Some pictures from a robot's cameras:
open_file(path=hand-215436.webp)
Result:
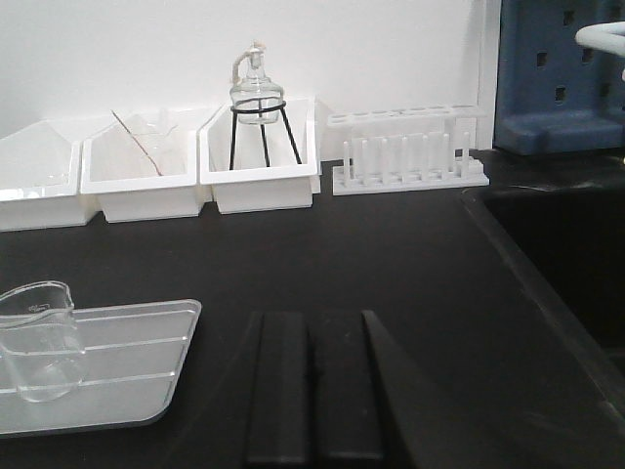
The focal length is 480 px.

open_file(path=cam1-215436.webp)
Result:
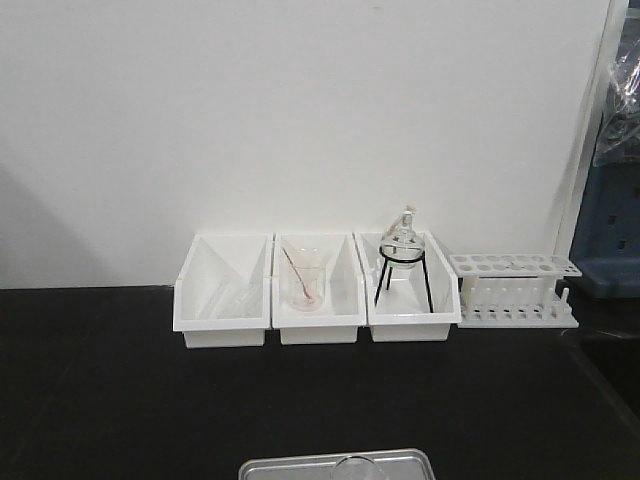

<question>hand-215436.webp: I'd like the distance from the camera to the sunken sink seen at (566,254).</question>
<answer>67.6 cm</answer>
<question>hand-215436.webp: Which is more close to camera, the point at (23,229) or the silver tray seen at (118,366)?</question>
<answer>The silver tray seen at (118,366)</answer>
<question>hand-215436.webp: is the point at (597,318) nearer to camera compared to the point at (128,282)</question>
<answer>No</answer>
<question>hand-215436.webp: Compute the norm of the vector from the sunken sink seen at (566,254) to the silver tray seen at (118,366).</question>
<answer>58.7 cm</answer>
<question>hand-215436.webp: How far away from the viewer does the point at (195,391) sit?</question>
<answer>36.9 cm</answer>
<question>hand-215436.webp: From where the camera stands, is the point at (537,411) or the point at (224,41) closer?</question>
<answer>The point at (537,411)</answer>
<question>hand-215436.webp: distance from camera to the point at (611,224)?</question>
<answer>65.9 cm</answer>
